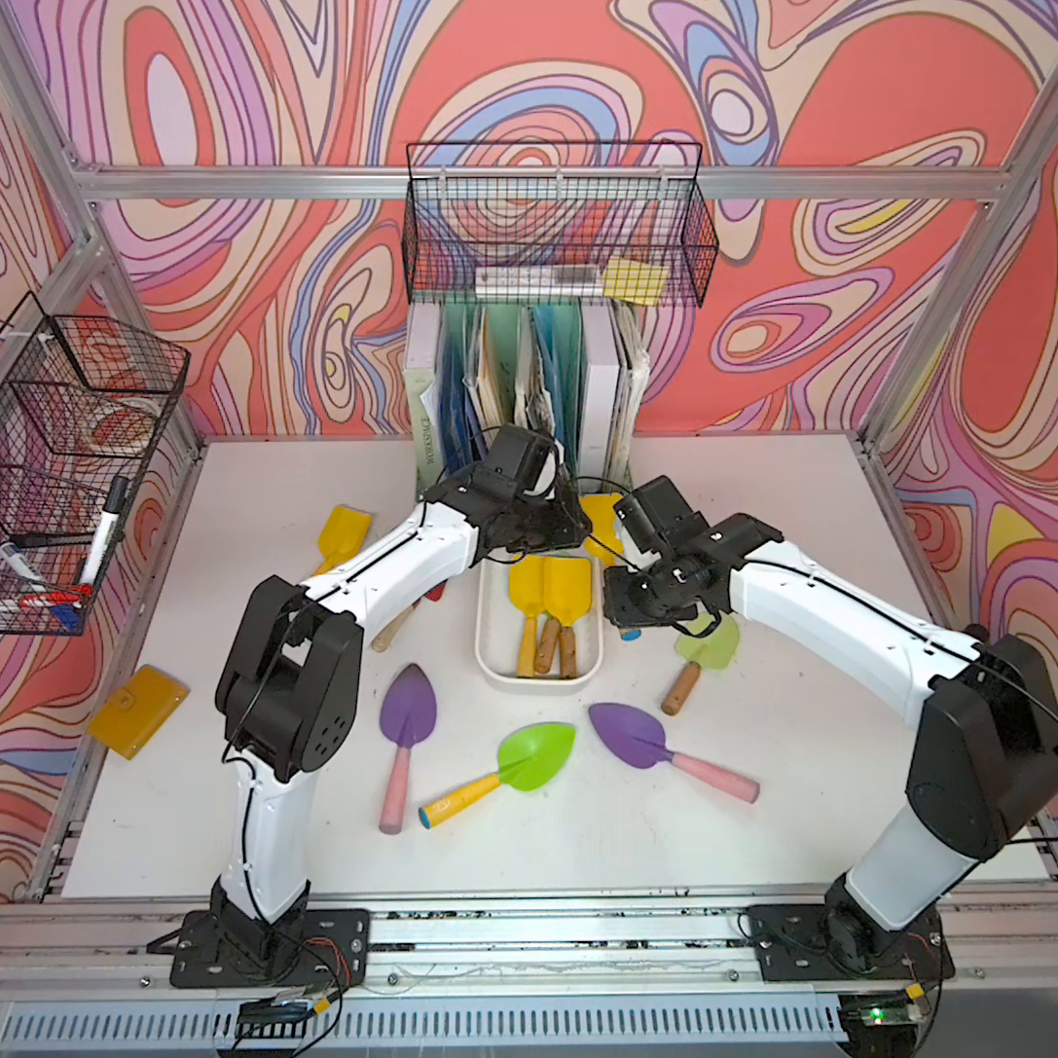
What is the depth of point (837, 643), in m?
0.53
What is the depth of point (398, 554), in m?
0.60
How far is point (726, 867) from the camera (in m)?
0.82
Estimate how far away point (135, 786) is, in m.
0.87
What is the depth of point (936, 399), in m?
1.10
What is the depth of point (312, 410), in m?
1.22
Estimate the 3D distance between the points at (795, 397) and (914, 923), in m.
0.82
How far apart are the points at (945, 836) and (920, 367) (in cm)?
85.8
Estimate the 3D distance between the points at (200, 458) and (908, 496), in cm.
119.9
